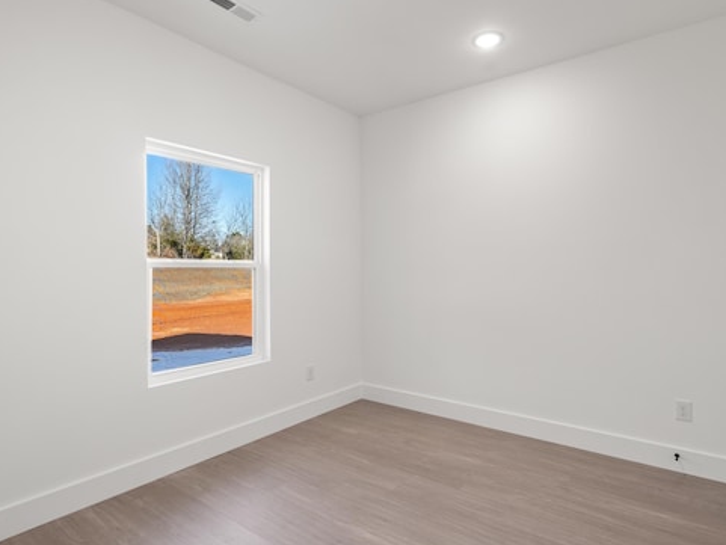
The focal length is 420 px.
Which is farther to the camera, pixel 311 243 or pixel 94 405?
pixel 311 243

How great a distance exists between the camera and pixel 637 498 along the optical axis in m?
2.27

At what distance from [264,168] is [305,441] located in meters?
2.19

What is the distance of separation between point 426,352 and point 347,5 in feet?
9.05

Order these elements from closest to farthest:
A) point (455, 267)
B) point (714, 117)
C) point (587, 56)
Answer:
point (714, 117)
point (587, 56)
point (455, 267)

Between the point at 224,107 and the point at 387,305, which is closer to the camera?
the point at 224,107

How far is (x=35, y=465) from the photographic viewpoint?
2.32 metres

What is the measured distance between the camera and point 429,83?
3556mm

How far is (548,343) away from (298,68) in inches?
113

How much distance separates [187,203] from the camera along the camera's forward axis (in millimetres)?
3154

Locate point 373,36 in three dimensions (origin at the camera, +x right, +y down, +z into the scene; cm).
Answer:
(8, -159, 288)

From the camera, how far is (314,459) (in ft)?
9.68

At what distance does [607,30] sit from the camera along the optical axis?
2671mm

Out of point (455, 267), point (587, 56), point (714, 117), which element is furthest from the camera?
point (455, 267)

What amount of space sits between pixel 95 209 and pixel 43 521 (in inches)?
66.3

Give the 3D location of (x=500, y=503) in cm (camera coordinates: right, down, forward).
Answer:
(77, 129, 230)

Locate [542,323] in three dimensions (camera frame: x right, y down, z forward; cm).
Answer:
(139, 40, 317)

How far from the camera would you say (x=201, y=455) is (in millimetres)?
2989

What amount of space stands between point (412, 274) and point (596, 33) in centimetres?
229

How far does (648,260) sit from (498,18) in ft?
6.04

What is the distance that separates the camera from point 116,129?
8.73 feet

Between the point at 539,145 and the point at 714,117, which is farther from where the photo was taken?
the point at 539,145

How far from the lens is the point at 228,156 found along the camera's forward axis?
3.24 m
